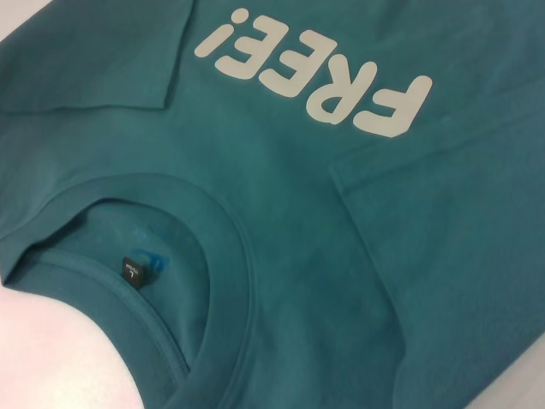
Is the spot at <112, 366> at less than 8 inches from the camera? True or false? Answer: false
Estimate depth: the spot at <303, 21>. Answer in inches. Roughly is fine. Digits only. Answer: 17
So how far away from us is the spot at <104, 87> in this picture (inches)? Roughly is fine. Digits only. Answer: 17
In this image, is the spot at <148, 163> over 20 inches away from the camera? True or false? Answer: false
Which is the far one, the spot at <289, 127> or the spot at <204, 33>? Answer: spot at <204, 33>
